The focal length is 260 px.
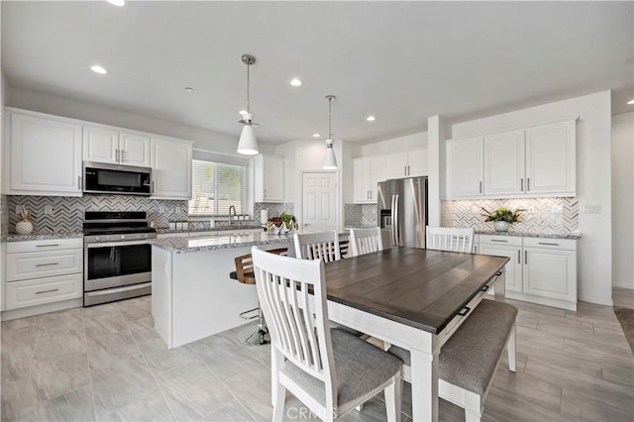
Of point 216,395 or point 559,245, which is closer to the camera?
point 216,395

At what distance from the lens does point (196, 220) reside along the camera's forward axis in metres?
4.73

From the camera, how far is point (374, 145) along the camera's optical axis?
219 inches

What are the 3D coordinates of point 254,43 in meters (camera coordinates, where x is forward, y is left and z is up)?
(2.26, 0.54, 1.44)

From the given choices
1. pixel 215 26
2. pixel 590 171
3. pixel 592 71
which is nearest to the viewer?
pixel 215 26

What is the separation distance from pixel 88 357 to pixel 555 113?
5722mm

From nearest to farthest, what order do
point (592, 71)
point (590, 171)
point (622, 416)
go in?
1. point (622, 416)
2. point (592, 71)
3. point (590, 171)

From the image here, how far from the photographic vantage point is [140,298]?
11.6 feet

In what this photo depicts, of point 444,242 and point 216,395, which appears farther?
point 444,242

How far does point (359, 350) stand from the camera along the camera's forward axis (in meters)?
1.26

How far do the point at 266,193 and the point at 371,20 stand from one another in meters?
3.70

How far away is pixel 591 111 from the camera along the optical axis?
3.26m

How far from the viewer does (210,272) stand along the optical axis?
8.07 ft

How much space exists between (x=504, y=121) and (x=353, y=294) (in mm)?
4082

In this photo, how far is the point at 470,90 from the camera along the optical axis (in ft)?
10.3

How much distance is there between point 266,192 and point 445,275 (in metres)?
4.17

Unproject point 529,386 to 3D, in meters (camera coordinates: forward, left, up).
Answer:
(1.74, -1.40, -1.16)

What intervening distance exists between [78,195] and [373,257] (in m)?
3.75

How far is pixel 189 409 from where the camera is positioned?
1.57 m

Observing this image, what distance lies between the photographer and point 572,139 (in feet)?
10.5

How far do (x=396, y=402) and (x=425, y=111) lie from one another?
3683 mm

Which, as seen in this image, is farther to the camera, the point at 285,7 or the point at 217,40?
the point at 217,40

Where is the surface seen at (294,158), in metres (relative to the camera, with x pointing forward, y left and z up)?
(5.34, 0.45, 1.05)
